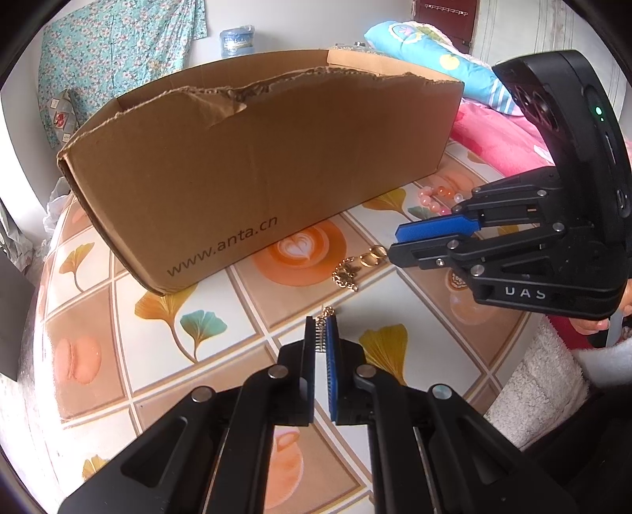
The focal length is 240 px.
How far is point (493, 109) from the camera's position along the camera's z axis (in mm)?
436

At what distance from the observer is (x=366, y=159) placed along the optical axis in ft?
0.52

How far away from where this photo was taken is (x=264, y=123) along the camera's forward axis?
97 mm

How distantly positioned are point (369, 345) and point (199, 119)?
0.14 metres

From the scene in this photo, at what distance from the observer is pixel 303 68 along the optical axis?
26.0cm

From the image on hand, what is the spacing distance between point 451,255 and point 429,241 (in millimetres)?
21

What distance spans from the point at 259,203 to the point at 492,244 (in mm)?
127

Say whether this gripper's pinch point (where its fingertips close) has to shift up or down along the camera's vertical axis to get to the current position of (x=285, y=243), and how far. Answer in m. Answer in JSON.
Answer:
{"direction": "up", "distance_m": 0.051}

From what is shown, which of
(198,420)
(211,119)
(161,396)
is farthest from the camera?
(161,396)

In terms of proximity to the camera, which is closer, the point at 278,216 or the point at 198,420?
the point at 198,420

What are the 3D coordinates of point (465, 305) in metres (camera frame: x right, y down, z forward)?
(0.103, 0.027, 0.144)

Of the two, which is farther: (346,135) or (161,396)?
(346,135)

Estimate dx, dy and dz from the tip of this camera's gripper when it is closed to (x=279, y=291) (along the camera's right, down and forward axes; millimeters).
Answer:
(-22, -19, 17)

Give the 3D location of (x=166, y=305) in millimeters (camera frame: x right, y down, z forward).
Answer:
(-99, 26, 137)

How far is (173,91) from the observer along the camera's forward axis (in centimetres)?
6.1

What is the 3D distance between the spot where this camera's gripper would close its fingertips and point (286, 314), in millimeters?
20

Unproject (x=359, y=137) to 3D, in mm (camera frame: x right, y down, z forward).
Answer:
(27, -83, 139)

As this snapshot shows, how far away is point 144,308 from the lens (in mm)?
133

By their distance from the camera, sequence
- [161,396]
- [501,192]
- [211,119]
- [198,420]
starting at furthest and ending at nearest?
1. [501,192]
2. [161,396]
3. [211,119]
4. [198,420]

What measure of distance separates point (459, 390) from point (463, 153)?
301mm

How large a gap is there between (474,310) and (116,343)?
0.25 m

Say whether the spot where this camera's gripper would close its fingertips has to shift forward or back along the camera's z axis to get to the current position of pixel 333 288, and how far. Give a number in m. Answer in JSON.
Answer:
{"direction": "forward", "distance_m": 0.020}

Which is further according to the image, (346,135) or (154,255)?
(346,135)

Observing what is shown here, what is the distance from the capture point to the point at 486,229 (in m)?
0.19

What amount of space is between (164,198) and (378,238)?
0.472 ft

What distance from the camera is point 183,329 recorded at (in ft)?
0.42

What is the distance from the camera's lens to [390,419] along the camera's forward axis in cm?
5.7
